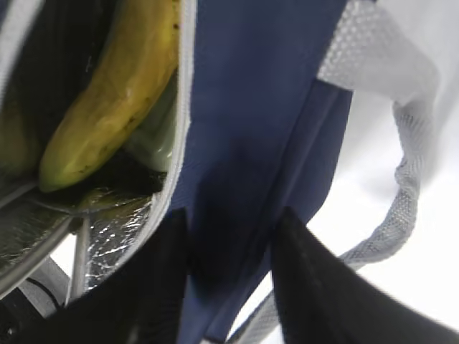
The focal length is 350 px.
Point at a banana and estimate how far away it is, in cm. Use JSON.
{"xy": [138, 64], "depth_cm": 20.1}
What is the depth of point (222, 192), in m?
0.110
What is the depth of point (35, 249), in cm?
20.2
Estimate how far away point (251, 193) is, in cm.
10.9
